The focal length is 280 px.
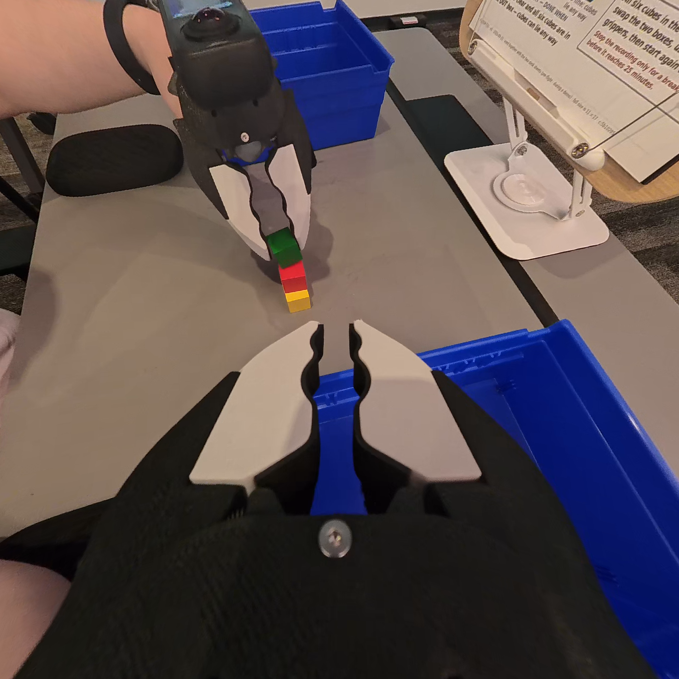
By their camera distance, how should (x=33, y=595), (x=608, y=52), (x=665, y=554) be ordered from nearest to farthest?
(x=665, y=554) → (x=33, y=595) → (x=608, y=52)

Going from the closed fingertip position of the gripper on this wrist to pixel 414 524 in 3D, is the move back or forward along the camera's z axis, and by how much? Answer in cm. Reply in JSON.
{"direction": "back", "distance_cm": 9.3}

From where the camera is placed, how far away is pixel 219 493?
61 mm

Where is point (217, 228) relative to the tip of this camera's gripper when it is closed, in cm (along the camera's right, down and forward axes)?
(-16.5, -14.4, 24.3)

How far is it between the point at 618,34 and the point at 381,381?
36.3 cm

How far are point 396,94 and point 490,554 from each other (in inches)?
27.46

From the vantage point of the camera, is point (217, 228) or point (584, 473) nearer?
point (584, 473)

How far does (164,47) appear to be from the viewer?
22.7cm

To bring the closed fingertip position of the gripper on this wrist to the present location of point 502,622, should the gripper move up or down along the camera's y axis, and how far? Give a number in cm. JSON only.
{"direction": "down", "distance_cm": 4.7}

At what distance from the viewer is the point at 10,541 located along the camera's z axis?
8.82 inches

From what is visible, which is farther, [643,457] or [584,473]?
[584,473]

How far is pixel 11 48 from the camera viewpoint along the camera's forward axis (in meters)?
0.25

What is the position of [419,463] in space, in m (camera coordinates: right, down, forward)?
(0.019, 0.029, 0.067)

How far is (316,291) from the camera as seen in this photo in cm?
34.9

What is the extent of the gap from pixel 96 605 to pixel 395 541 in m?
0.05

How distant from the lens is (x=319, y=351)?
12.3 cm

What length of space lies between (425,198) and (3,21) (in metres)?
0.46

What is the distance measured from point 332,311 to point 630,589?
0.33 m

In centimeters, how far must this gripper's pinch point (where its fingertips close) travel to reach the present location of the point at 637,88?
31.4

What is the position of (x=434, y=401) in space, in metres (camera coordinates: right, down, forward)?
(0.028, 0.018, 0.083)

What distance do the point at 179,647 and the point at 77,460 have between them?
0.33 metres

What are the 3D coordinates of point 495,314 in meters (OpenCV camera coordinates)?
(0.186, -0.030, 0.339)

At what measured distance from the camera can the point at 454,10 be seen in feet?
7.88

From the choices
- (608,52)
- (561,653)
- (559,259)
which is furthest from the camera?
(559,259)

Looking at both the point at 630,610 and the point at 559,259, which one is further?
the point at 559,259

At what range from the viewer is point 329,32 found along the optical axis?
485 mm

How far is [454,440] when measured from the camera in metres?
0.07
